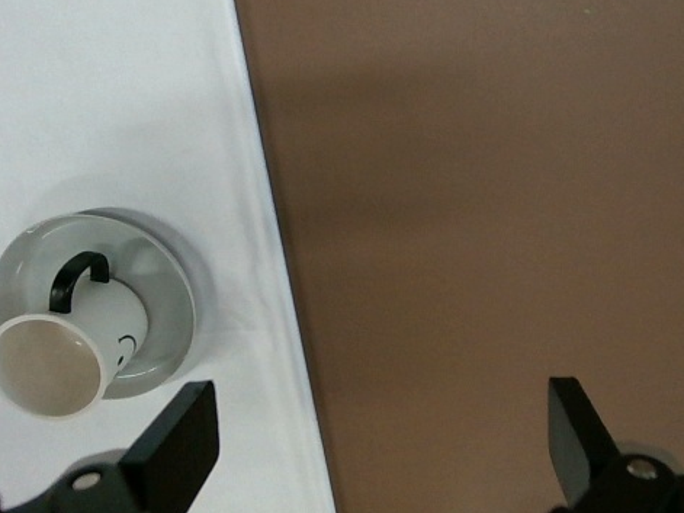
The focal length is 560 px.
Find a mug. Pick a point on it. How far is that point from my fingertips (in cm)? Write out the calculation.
Where the fingertips would meet: pixel (383, 388), depth: about 16.4 cm
Mug: pixel (47, 364), depth: about 45.3 cm
Forward = object depth - fingertip depth = 45.3 - 16.4 = 28.9 cm
Right of the fingertips: about -29.3 cm
Down from the fingertips: about 8.7 cm
Total distance = sqrt(forward^2 + right^2 + down^2) = sqrt(28.9^2 + (-29.3)^2 + 8.7^2) = 42.1 cm
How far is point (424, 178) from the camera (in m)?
0.486
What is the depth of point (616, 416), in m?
0.536
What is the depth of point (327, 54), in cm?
46.1
